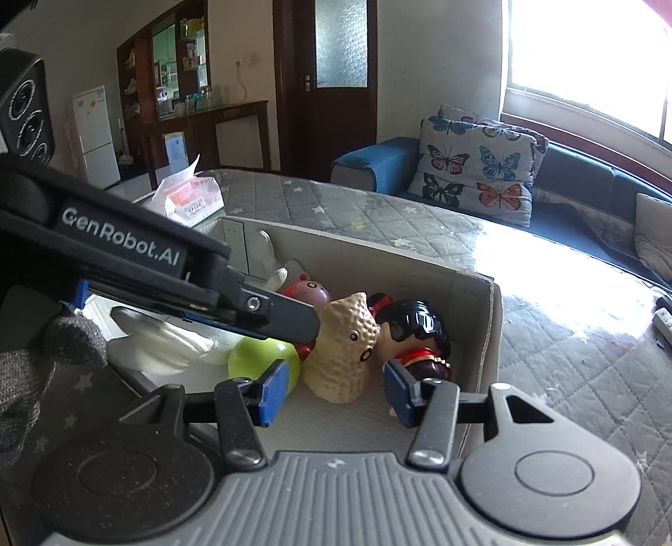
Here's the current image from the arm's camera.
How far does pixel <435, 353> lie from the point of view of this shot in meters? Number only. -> 0.19
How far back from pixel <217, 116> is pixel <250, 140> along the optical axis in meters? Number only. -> 0.51
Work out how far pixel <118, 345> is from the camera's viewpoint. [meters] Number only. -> 0.14
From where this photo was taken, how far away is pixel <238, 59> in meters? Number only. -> 1.96
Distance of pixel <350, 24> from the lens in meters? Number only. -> 1.69
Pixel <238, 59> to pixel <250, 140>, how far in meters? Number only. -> 0.75
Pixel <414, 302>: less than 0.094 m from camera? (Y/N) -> N
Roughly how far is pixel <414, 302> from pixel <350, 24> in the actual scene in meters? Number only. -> 2.48
